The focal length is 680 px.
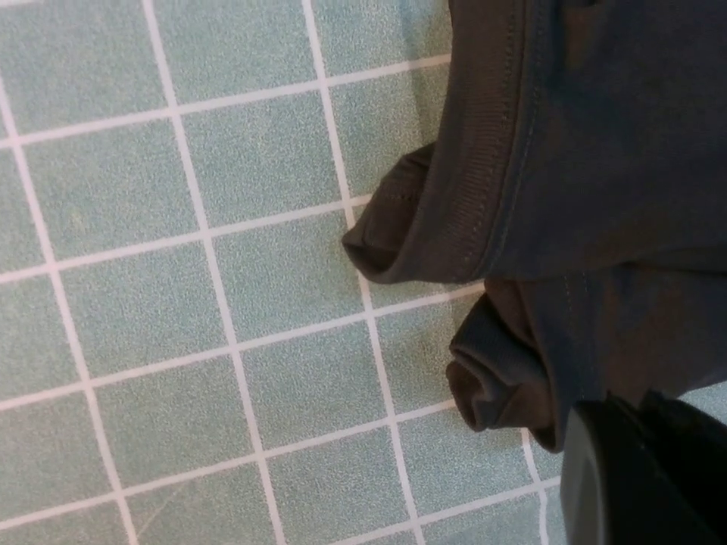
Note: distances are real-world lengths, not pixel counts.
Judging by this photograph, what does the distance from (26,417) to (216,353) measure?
6.3 cm

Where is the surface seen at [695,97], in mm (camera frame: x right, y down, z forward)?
(96, -50, 198)

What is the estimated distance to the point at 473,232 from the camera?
0.20m

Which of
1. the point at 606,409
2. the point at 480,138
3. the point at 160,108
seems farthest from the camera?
the point at 160,108

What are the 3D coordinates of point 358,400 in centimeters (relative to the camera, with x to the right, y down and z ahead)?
(-0.2, 4.5, 24.3)

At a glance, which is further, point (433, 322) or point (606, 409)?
point (433, 322)

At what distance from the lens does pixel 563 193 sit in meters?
0.19

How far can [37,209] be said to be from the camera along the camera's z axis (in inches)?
8.46

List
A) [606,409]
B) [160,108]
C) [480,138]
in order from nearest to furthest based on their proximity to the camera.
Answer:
[606,409] < [480,138] < [160,108]

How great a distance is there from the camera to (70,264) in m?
0.22

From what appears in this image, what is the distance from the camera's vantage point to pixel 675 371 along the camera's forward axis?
0.753 feet

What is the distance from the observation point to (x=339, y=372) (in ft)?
0.79

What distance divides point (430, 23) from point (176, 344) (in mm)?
136

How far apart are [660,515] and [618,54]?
153 millimetres

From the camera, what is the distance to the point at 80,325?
0.730 ft

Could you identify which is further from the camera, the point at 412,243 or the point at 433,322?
the point at 433,322

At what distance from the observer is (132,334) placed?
226 millimetres

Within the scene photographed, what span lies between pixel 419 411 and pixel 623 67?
0.13 meters

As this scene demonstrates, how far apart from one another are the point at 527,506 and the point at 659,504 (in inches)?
7.30

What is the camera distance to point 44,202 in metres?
0.21

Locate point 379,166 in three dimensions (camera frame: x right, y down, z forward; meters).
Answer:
(0.006, -0.036, 0.233)

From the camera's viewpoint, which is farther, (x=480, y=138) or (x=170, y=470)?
(x=170, y=470)

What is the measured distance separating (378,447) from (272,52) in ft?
0.46
